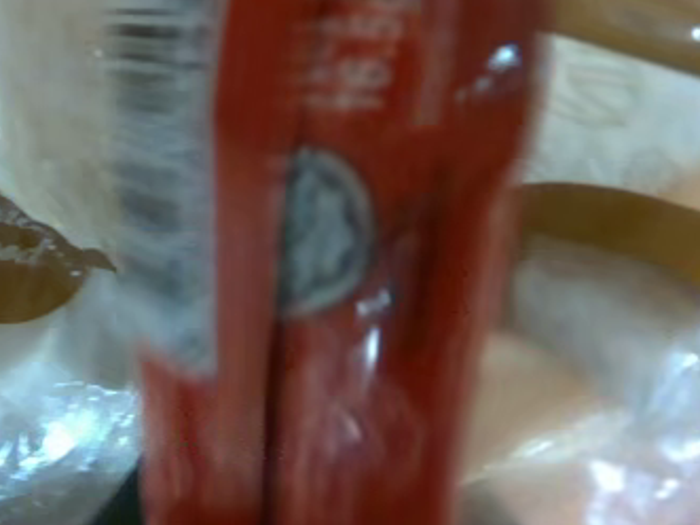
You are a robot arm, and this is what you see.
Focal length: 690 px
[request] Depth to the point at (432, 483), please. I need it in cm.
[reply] About 8.0 centimeters from the camera.
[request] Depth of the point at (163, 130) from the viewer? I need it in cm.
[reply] Depth: 8.4 centimeters.
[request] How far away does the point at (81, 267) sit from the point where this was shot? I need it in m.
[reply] That's 0.096 meters.
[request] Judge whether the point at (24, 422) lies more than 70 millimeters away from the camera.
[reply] yes
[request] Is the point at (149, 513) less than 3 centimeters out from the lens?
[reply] no
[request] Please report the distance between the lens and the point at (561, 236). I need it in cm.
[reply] 10.5 centimeters from the camera.
